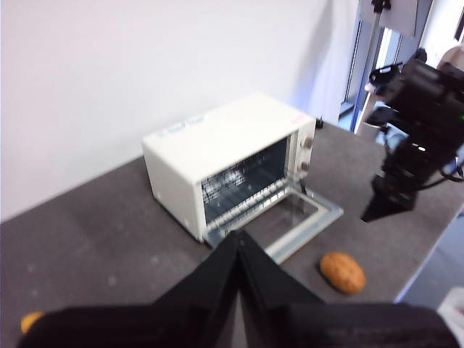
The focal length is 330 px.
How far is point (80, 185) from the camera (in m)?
0.913
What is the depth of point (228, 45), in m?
1.070
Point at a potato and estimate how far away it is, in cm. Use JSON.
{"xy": [345, 275], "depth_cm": 62.3}
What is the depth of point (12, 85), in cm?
69.5
